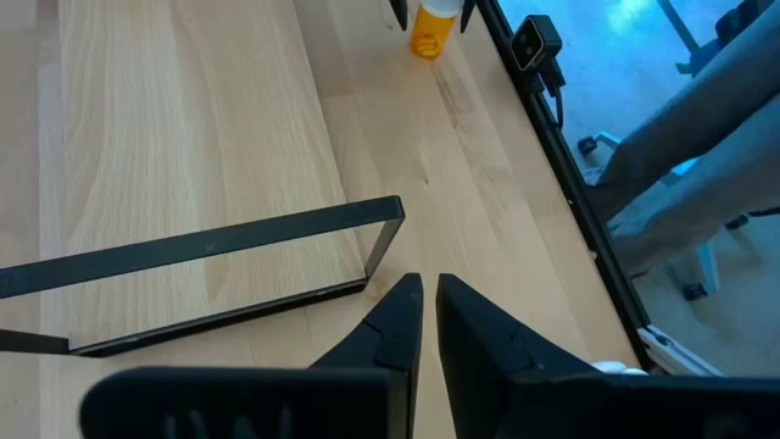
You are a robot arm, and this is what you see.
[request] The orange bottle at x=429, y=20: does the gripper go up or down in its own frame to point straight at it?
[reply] It's up in the gripper's frame.
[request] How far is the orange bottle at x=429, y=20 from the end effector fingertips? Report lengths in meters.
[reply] It's 0.381 meters.
